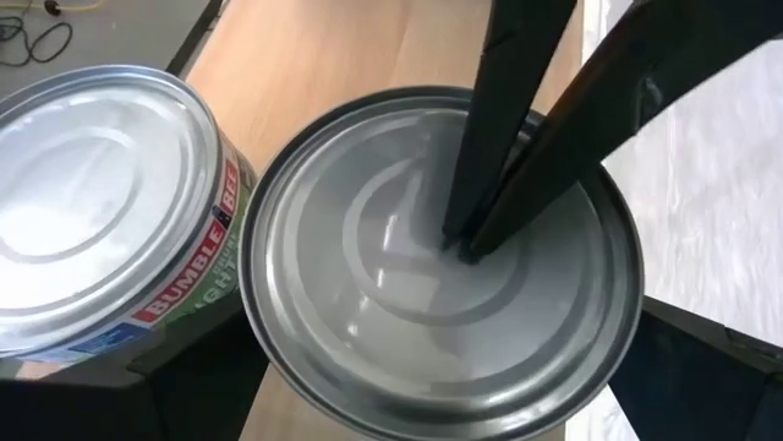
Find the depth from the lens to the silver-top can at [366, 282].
8.9 centimetres
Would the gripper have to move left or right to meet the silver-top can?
left
